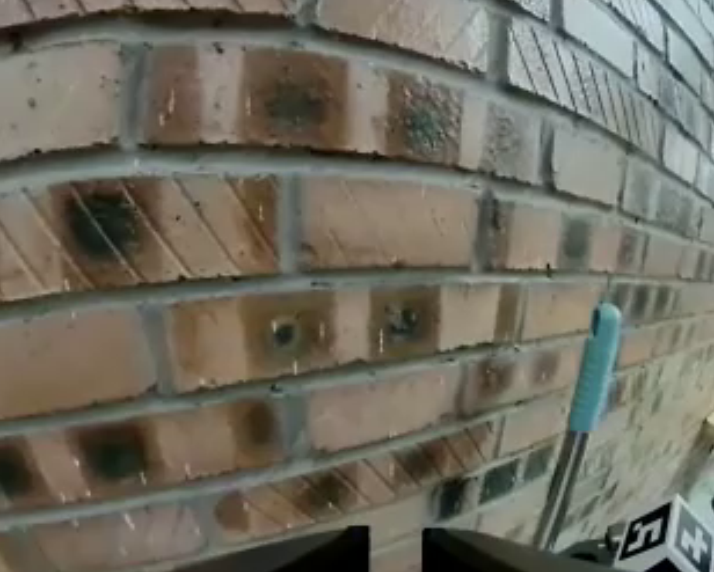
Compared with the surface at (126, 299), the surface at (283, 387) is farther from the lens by 1.5 inches.
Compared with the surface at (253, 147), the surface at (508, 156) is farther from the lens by 2.3 inches.
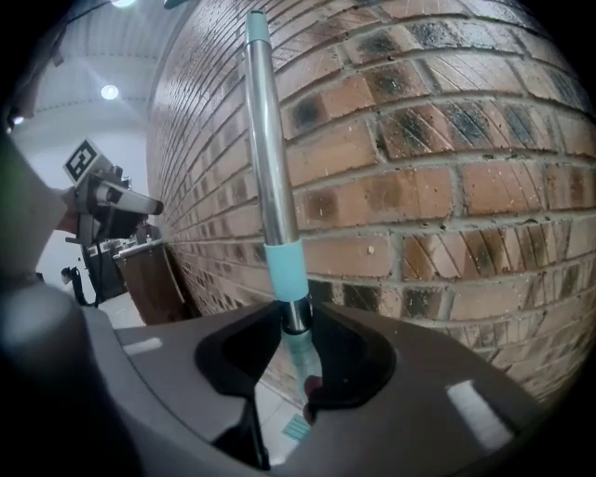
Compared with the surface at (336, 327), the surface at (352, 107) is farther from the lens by 1.6 inches.
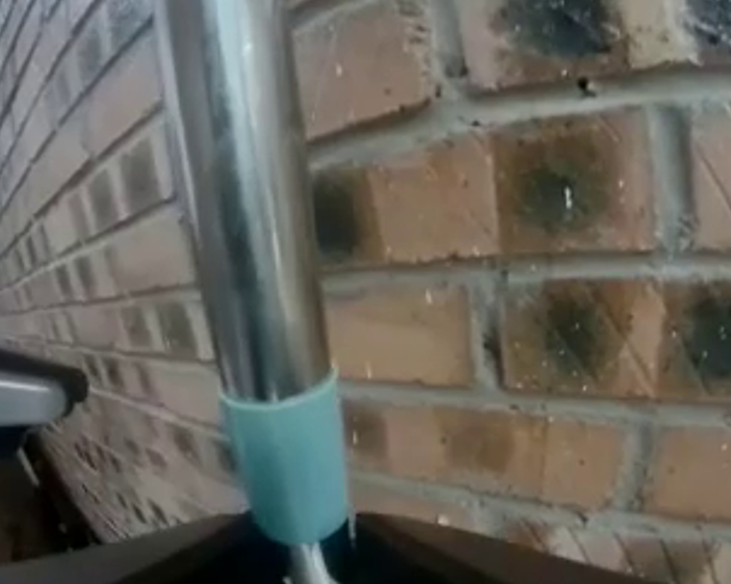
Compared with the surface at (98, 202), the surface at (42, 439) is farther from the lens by 25.4 inches.
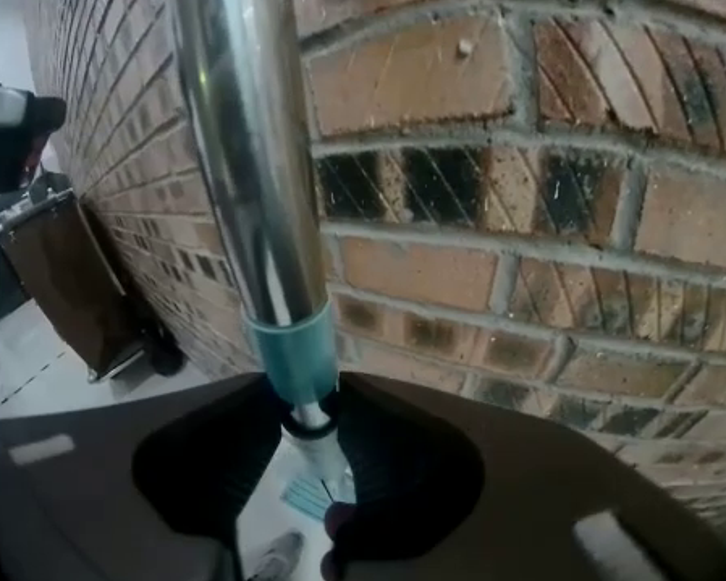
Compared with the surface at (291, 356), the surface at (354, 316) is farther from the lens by 6.4 inches.
